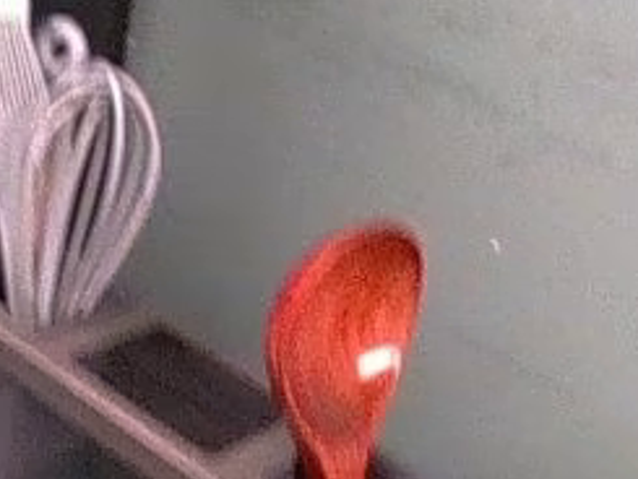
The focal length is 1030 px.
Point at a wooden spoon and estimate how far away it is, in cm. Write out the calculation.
Pixel: (345, 313)
Opposite edges: (305, 473), (366, 226)
Size in the image = sqrt((366 - 305)^2 + (473 - 226)^2) = 254 px
True size ≈ 7.4 cm
Distance from the camera = focal length * true size / size in the image = 1030 * 7.4 / 254 = 30.0 cm
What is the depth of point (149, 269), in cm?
107.0
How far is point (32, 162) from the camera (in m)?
0.32
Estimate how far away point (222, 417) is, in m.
0.34
